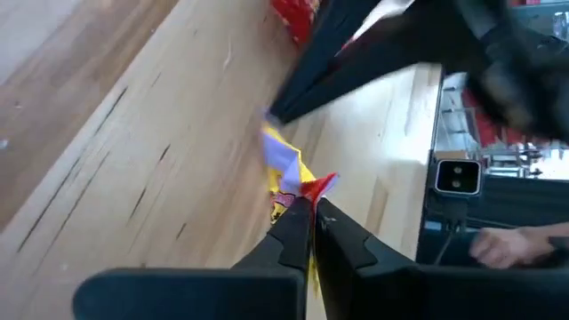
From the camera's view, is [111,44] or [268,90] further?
[268,90]

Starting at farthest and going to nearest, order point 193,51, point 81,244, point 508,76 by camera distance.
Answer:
1. point 508,76
2. point 193,51
3. point 81,244

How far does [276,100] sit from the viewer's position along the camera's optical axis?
12.6 centimetres

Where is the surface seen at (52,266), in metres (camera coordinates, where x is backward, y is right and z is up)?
(-0.068, -0.056, -0.025)

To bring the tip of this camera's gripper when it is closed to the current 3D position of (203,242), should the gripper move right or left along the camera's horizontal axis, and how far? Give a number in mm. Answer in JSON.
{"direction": "left", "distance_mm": 39}

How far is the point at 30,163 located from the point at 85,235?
2.1cm

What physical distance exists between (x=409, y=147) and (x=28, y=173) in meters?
0.263

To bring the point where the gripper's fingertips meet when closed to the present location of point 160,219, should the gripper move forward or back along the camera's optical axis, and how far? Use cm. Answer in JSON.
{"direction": "back", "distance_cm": 2.1}

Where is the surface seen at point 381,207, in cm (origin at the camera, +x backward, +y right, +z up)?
(-21.7, 7.2, -3.4)

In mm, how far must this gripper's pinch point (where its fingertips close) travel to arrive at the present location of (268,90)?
55

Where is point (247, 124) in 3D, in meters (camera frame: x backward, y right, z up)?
(-0.115, -0.016, 0.015)

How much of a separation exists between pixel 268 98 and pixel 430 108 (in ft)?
0.843

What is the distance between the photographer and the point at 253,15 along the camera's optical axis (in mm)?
117

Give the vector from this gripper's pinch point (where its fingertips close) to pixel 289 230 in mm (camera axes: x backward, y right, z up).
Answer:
(34, -9, 1)

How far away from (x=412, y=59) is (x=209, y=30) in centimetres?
7.5

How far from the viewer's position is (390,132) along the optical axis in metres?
0.228

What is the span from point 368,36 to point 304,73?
0.029m

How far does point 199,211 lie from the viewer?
0.099 metres

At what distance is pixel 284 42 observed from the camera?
13.1 cm

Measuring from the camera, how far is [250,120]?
116 millimetres

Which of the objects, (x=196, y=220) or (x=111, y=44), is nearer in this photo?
(x=111, y=44)

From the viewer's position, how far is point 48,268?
0.223ft

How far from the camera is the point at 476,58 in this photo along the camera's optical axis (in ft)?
0.353

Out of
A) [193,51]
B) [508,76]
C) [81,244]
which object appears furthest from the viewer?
[508,76]

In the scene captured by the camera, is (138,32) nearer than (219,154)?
Yes

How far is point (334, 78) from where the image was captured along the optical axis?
113 mm

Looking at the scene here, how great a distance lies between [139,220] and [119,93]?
37 mm
